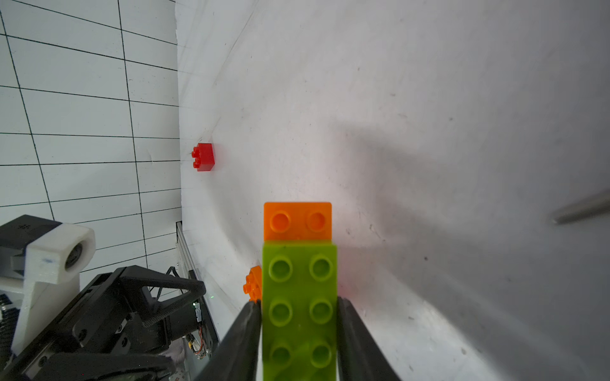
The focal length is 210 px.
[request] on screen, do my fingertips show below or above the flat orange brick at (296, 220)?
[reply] below
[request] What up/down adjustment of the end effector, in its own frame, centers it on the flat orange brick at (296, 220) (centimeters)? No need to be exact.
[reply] up by 4 cm
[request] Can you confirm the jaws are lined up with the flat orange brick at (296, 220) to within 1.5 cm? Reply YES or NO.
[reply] NO
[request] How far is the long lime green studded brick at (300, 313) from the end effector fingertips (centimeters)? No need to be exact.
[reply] 1 cm
